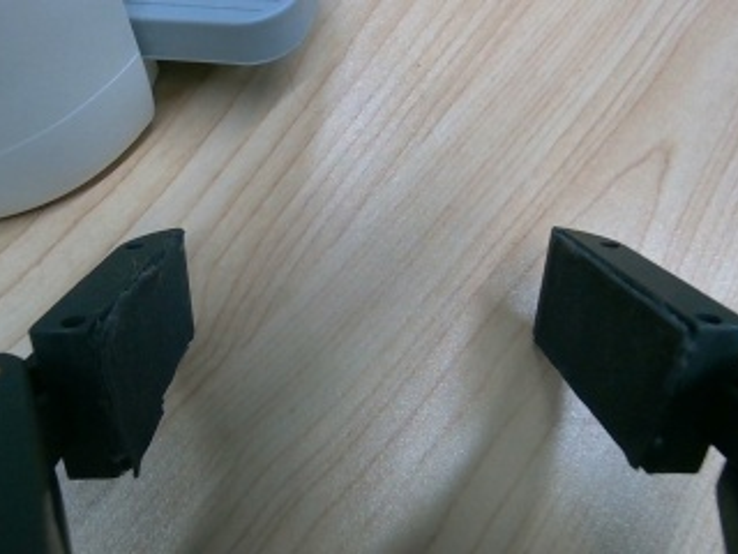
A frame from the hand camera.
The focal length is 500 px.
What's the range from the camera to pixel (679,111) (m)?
0.138
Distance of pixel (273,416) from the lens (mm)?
97
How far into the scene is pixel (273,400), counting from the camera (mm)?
98
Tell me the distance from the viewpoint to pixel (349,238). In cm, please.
11.5
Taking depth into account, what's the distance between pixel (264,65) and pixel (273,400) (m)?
0.091
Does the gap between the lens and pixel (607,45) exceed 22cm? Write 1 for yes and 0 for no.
0
